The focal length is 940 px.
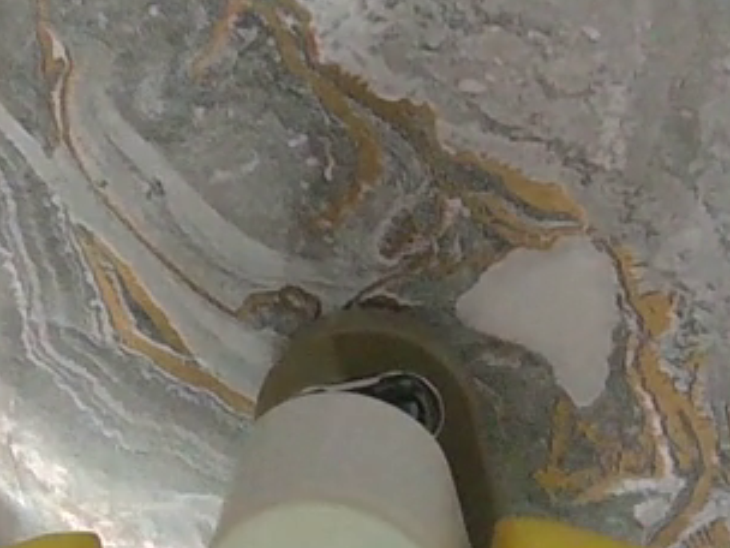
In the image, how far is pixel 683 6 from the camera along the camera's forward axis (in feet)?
0.368

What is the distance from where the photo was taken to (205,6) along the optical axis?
11.2cm

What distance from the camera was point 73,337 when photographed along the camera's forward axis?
0.396ft

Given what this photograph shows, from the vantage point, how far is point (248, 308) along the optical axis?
0.120m

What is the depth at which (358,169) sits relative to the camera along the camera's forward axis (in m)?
0.116

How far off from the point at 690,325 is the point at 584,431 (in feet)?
0.061

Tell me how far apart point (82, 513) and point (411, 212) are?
6.1 cm

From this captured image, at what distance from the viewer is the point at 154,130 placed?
11.5cm

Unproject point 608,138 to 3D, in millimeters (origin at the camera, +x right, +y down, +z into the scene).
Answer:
(29, -17, 115)

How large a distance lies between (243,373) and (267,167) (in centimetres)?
2.7

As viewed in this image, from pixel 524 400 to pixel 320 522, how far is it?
4.9cm

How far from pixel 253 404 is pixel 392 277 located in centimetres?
2.5

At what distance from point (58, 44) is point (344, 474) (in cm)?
6.6

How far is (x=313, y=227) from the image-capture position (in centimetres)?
11.8

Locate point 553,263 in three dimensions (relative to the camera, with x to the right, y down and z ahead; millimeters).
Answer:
(23, -2, 119)

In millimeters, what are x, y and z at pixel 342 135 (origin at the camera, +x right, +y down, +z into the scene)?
(-3, -17, 115)

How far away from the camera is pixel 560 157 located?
0.381 feet

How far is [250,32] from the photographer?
0.369 ft
